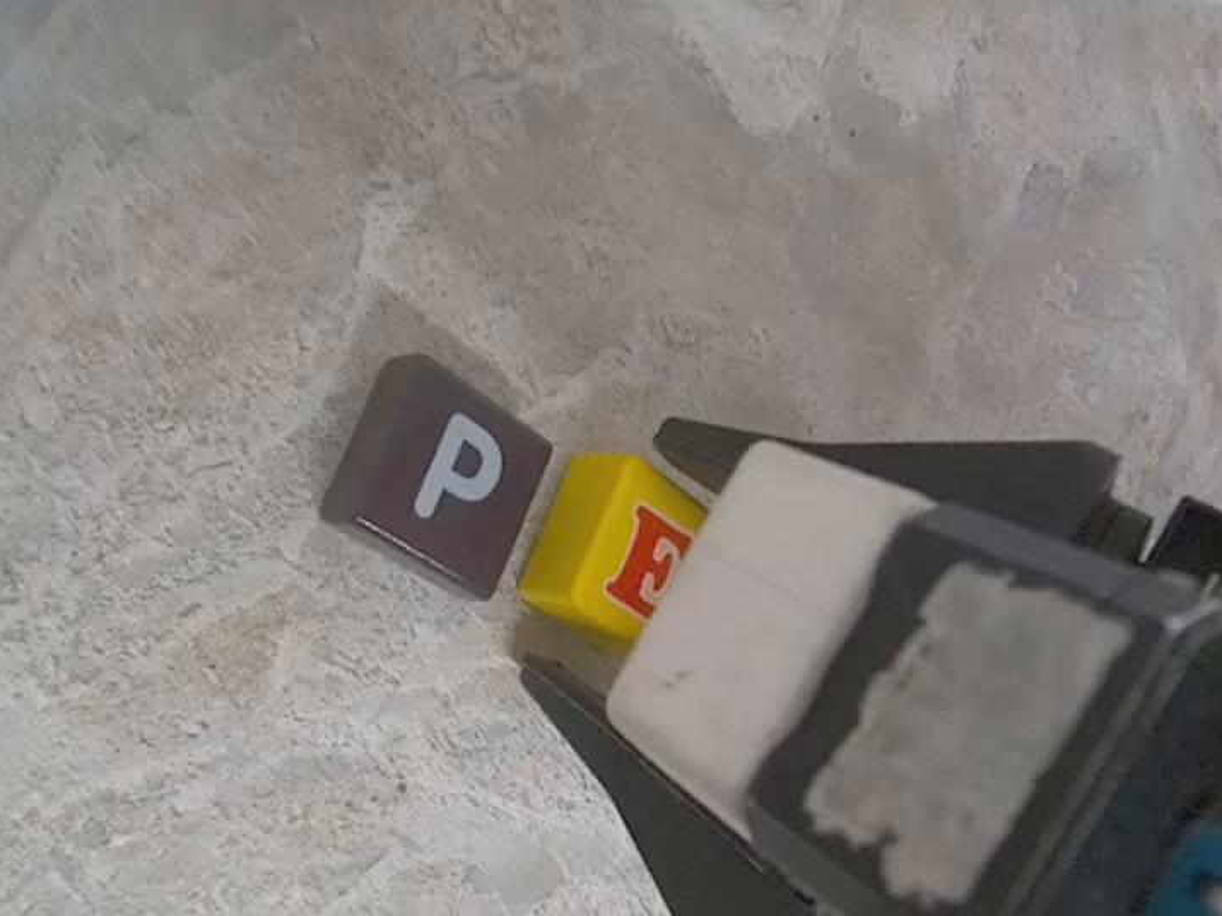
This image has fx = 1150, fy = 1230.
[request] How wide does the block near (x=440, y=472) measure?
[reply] roughly 0.032 m
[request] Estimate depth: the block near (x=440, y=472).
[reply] Estimated at 0.189 m.
